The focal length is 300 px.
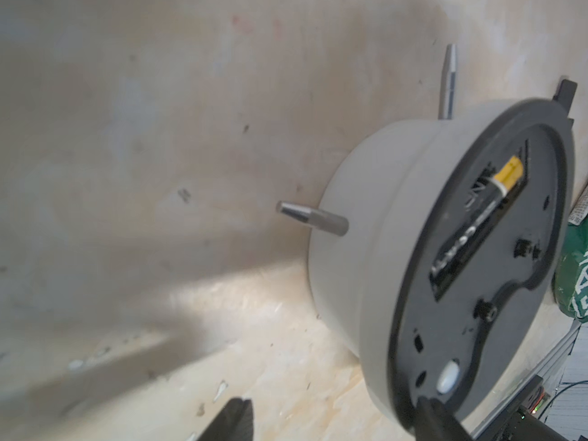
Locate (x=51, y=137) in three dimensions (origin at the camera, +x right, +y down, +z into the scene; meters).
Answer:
(-0.052, -0.016, 0.071)

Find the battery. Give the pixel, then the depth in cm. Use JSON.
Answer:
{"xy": [471, 223], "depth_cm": 8.4}

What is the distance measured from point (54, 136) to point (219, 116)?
3.6 cm

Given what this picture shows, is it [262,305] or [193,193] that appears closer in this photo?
[193,193]

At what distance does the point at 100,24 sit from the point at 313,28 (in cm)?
5.6

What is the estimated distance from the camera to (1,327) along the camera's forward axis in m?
0.075

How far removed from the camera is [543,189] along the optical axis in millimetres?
106

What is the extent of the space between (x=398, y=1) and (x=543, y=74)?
0.145 m

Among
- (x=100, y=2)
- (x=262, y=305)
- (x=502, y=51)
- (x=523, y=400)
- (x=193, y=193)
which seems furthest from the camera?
(x=523, y=400)

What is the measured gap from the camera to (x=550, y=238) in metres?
0.121

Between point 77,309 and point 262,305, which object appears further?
point 262,305

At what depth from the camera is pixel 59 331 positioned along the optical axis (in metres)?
0.082

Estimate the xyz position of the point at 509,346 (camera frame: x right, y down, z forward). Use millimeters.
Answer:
(93, 51, 121)

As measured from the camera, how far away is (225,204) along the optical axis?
0.316 ft

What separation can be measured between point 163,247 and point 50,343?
0.109ft

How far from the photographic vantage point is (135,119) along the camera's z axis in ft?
0.256

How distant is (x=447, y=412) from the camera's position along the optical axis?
0.079 meters

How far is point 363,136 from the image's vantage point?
0.118m
